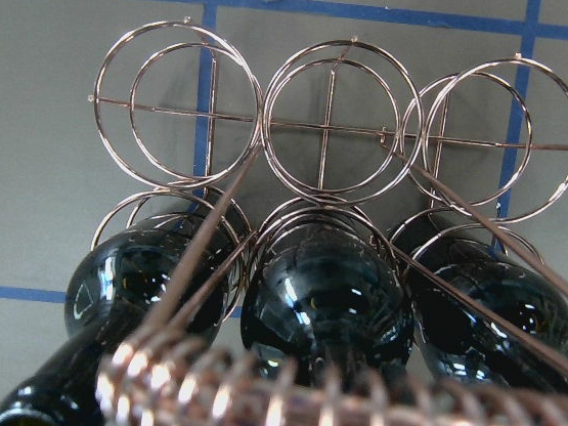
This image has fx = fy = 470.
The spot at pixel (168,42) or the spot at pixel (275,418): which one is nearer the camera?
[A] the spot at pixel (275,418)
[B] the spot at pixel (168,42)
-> A
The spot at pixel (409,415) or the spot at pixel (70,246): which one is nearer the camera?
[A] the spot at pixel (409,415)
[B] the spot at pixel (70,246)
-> A
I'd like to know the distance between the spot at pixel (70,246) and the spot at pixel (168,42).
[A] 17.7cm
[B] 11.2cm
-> A
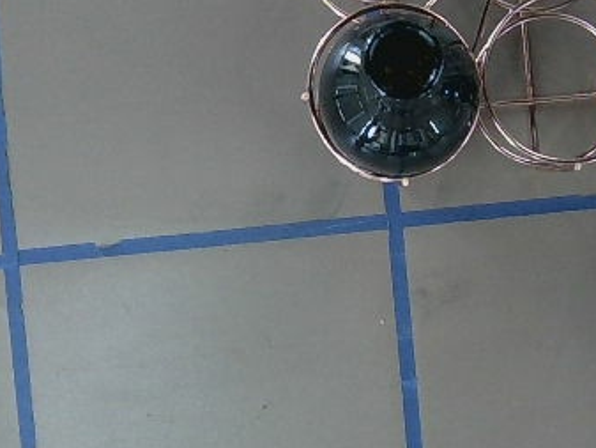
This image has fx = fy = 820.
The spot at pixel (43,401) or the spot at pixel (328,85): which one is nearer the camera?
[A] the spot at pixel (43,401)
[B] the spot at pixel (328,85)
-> B
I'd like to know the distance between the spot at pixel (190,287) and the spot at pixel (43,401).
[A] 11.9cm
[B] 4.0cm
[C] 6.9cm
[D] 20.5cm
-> A
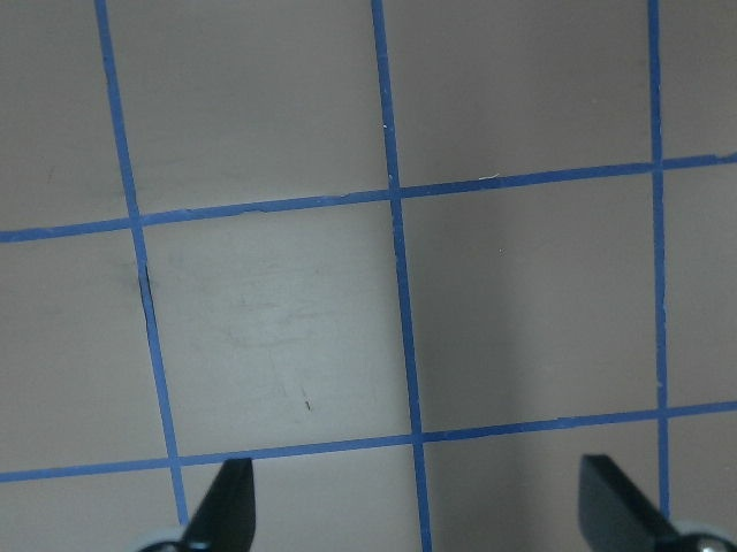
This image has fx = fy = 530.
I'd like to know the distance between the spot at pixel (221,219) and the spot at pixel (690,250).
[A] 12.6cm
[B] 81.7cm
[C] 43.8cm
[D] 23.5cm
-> C
